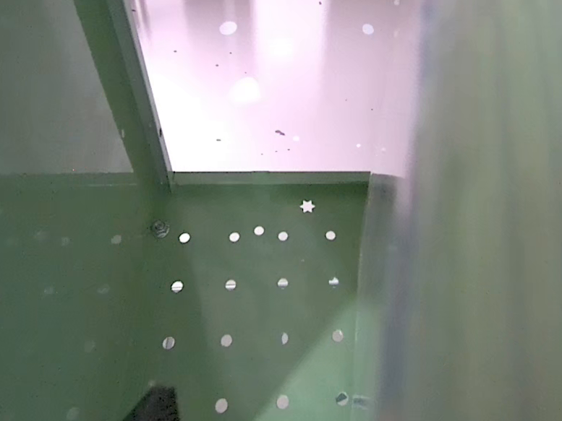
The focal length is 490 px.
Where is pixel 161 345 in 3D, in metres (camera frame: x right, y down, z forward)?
(-0.061, 0.064, 0.279)

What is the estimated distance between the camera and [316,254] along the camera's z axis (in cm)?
30.6

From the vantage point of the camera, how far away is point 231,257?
306 millimetres

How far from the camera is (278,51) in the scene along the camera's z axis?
44.7 centimetres

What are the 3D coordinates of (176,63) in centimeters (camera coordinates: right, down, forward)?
(-9.8, -13.3, 46.5)

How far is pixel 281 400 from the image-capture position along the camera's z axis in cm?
26.3

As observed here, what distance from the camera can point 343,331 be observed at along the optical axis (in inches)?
11.06

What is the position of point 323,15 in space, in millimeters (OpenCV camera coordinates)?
(39, -163, 415)

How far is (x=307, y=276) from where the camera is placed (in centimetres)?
29.8

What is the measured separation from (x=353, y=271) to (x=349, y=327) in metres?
0.033

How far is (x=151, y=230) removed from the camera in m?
0.314

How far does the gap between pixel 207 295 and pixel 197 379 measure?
1.67 inches

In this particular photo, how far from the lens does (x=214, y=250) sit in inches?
12.14

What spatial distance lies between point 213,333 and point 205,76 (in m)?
0.267

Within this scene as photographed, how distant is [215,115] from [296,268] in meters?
0.256

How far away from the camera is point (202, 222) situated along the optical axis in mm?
319
